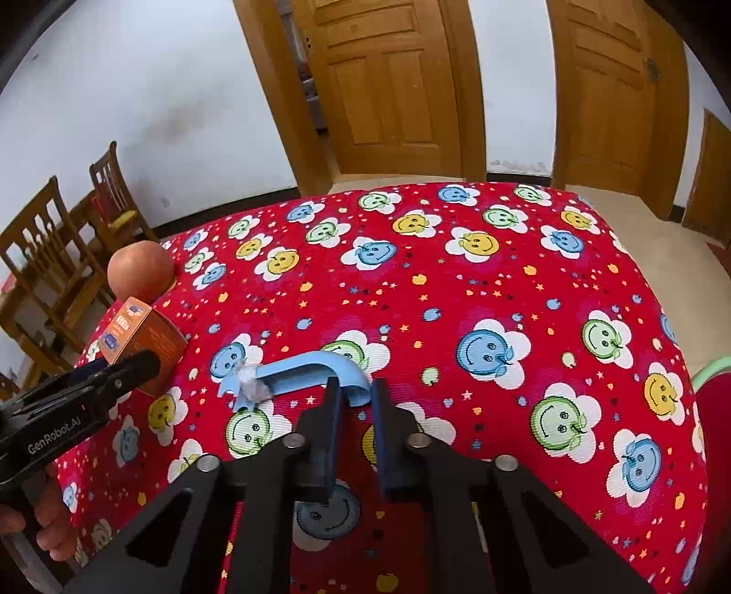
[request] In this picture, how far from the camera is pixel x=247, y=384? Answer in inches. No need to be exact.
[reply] I'd estimate 5 in.
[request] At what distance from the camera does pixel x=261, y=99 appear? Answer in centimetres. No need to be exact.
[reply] Estimated at 101 cm.
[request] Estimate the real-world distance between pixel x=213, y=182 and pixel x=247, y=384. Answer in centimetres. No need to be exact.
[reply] Best guess: 177 cm.
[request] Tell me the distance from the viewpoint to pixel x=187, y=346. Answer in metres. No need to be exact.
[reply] It's roughly 0.17 m from the lens.
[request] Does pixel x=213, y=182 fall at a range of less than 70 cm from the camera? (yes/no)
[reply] No
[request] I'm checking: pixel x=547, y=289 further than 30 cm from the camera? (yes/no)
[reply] No
